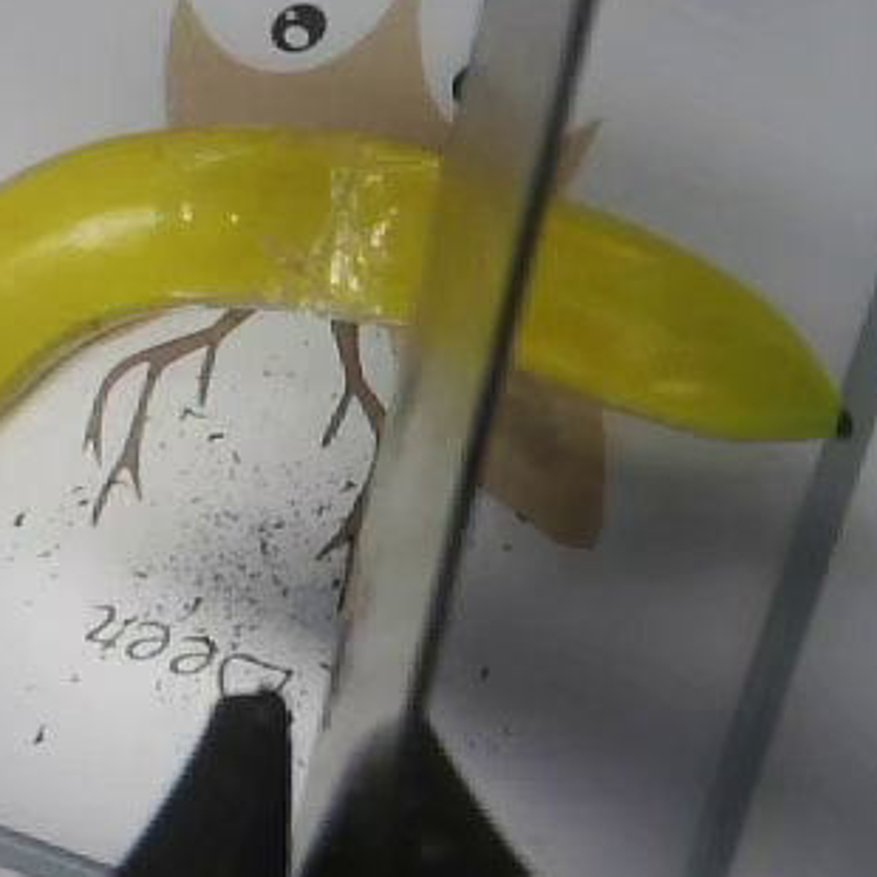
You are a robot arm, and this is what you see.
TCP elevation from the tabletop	0.167 metres
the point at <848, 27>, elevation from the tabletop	0.000 metres
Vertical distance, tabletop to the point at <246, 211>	0.035 metres
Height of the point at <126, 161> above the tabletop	0.036 metres
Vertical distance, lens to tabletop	0.287 metres
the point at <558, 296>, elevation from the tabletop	0.034 metres
